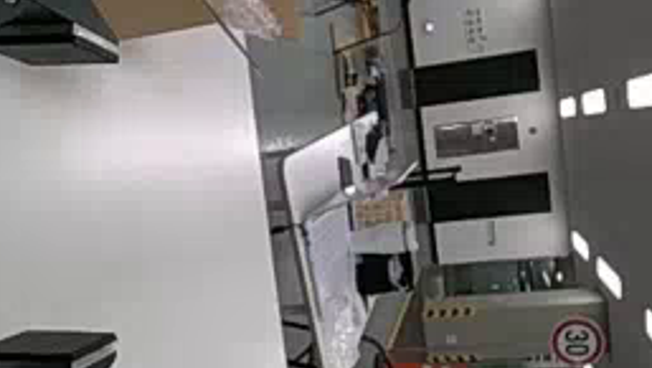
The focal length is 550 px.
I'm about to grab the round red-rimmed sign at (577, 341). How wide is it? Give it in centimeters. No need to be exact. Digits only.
45

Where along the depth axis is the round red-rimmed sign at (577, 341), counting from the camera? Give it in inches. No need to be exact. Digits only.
188

